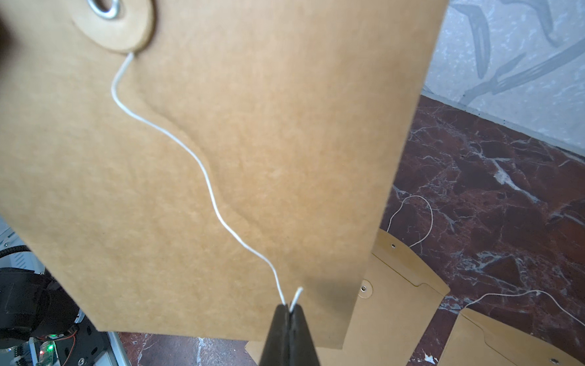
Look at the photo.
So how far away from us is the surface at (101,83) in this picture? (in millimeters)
70
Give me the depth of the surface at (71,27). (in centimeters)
6.2
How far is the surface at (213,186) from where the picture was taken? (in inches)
3.4
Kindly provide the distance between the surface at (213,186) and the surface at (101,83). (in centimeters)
4.7
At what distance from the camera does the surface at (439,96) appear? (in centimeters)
50.5
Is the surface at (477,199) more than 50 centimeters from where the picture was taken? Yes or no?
No.
